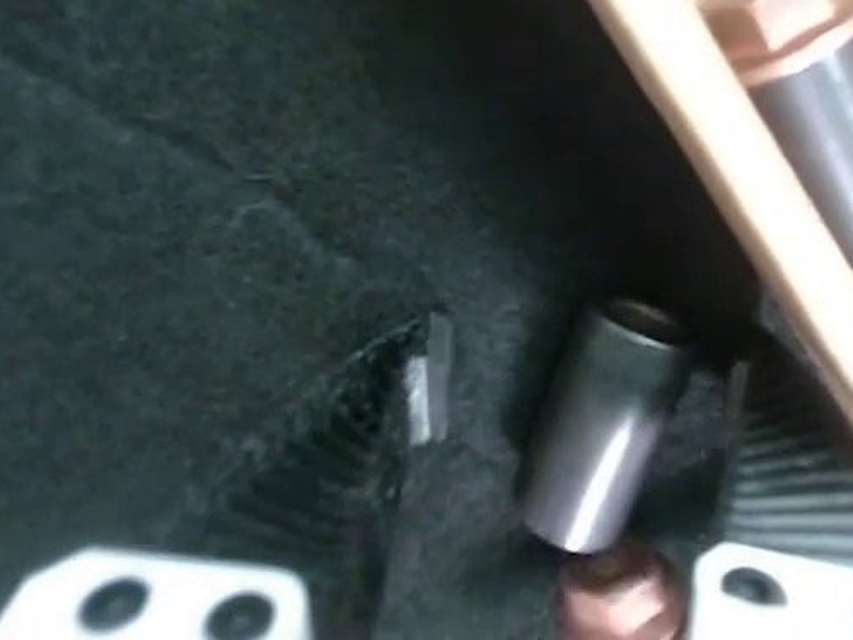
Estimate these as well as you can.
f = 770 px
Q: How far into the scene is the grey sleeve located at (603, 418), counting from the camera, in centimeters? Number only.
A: 11.0
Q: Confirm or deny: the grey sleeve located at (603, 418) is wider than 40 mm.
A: No
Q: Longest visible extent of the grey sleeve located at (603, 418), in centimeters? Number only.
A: 3.7
